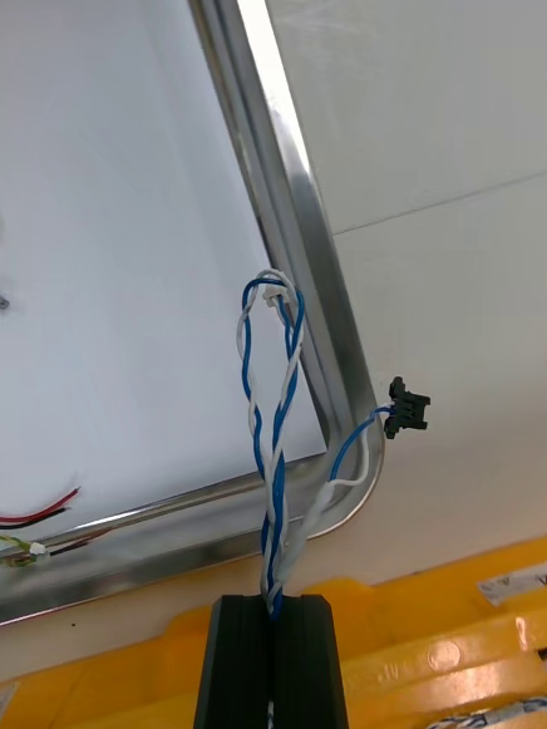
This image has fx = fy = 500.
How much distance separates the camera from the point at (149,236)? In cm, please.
It's 21.7 centimeters away.
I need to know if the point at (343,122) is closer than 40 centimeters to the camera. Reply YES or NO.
YES
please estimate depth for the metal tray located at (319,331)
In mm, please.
202 millimeters or so.
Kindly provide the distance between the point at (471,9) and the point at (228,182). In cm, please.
Around 12.9 centimeters, point to point.
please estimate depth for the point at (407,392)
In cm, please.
Its depth is about 22.5 centimeters.
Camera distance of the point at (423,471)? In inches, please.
I'd estimate 9.3 inches.
